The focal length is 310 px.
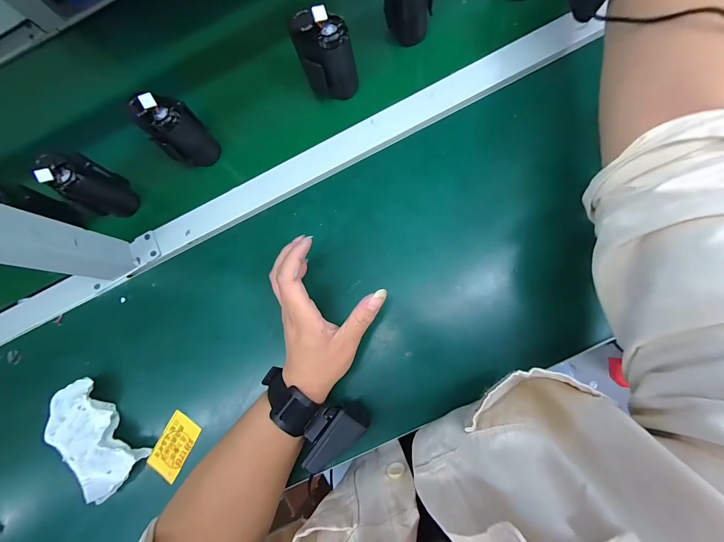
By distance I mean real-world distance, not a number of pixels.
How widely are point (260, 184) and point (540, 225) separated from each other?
322mm

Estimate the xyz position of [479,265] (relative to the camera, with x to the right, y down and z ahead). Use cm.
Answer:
(13.2, -0.6, 34.5)

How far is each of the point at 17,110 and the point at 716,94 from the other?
43.70 inches

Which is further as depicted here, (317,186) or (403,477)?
(317,186)

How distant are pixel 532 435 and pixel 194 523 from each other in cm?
27.7

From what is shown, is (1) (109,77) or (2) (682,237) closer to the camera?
(2) (682,237)

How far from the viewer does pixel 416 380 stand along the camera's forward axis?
333 millimetres

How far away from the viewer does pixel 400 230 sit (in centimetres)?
35.2

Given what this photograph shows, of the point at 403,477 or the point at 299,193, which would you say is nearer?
the point at 403,477

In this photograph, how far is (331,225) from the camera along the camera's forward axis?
0.360 meters

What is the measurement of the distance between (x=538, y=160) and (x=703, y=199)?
7.05 inches

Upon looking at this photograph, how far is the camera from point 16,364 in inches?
15.63

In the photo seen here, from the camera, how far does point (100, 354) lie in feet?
1.246

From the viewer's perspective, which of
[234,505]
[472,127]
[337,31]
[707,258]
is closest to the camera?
[707,258]

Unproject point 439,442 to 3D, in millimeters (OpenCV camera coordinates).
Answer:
(63, 139, 248)

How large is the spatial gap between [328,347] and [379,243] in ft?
0.457

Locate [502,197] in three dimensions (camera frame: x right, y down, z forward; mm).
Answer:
(154, -81, 336)

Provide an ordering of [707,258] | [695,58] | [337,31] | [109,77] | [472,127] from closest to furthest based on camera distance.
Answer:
[707,258] < [695,58] < [337,31] < [472,127] < [109,77]

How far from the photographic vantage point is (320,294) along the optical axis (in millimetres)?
343

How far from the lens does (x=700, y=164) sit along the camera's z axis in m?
0.179

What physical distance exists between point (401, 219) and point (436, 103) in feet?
0.482

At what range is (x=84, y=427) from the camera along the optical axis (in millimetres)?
350

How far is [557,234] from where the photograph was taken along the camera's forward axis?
31.2cm
